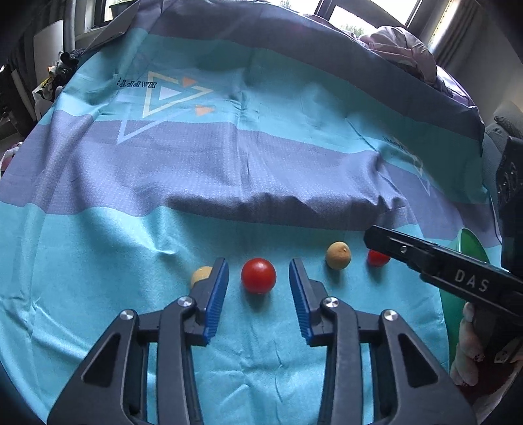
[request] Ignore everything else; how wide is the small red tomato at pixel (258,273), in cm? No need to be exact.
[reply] 3 cm
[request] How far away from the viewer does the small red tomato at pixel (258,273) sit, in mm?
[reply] 147 mm
